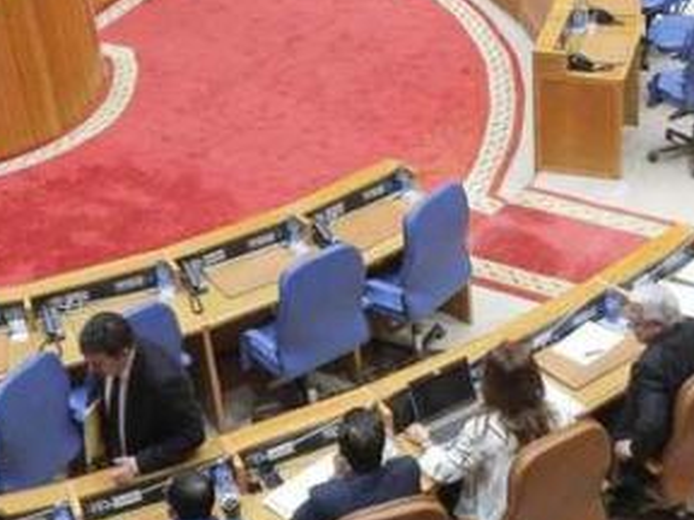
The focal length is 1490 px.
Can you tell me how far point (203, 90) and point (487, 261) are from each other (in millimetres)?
3258

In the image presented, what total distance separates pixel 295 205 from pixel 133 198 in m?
2.36

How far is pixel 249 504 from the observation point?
5.69 metres

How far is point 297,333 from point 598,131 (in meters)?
3.18

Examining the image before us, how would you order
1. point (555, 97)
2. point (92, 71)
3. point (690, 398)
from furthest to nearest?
point (92, 71), point (555, 97), point (690, 398)

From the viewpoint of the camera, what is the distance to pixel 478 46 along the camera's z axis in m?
11.4

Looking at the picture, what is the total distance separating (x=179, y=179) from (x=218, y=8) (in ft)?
9.65

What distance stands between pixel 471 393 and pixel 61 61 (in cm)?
535

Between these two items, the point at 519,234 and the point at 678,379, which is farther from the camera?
the point at 519,234

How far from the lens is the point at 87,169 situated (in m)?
10.1

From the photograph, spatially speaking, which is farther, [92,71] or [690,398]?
[92,71]

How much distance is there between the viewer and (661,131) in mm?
9958

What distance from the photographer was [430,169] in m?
9.70

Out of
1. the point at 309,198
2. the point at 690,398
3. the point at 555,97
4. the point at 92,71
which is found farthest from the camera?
the point at 92,71

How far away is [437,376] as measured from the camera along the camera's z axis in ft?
19.6

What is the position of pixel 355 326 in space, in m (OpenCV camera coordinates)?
(0.04, 0.32, 7.13)

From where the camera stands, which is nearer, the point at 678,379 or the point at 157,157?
the point at 678,379

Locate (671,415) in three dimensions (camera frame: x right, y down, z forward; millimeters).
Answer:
(1276, 610, 5760)

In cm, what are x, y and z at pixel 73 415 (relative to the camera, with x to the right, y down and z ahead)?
(-120, 70, 677)

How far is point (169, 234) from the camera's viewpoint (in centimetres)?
924

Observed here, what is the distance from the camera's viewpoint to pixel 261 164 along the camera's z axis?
992cm

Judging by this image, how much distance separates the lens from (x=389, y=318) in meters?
7.66

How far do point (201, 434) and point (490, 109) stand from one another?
5031 mm
